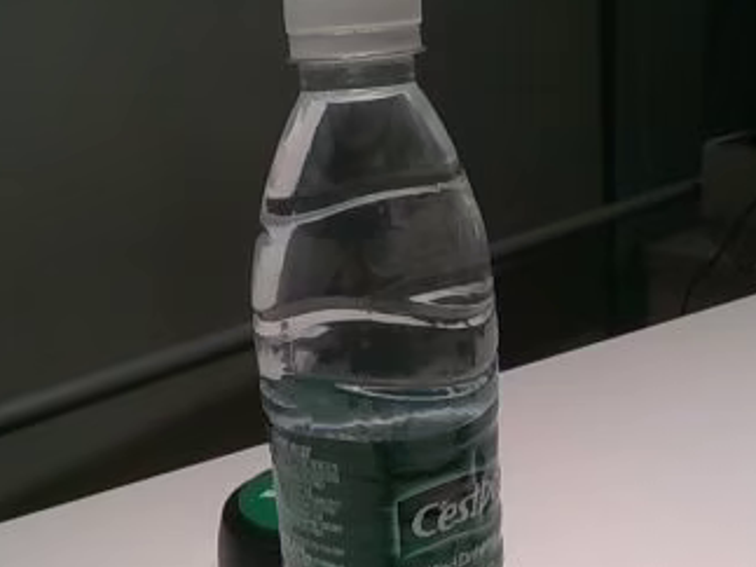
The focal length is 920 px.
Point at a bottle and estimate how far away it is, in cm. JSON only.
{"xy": [373, 305], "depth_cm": 22.5}
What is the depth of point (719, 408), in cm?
51.1
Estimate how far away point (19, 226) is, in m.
0.861
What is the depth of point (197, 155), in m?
0.943
